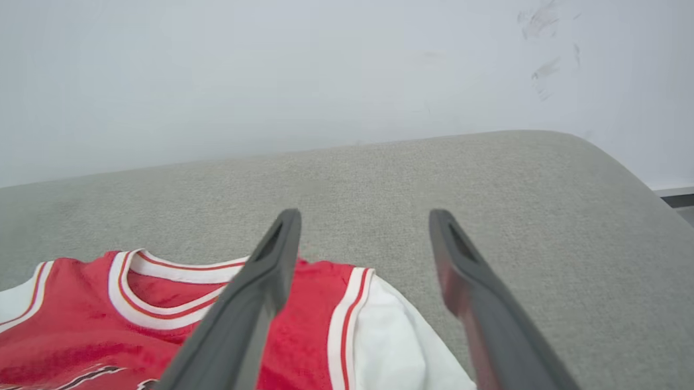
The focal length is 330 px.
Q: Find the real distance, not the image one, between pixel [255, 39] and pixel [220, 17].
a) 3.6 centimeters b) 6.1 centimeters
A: b) 6.1 centimeters
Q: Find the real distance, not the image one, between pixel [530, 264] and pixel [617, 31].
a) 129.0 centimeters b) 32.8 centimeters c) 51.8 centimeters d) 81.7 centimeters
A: c) 51.8 centimeters
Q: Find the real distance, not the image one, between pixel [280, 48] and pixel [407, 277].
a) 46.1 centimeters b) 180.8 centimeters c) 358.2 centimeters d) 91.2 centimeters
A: a) 46.1 centimeters
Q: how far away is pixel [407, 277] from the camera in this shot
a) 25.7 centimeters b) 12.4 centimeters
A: a) 25.7 centimeters
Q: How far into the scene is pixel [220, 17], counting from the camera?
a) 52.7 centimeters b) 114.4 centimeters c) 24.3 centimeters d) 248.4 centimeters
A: a) 52.7 centimeters
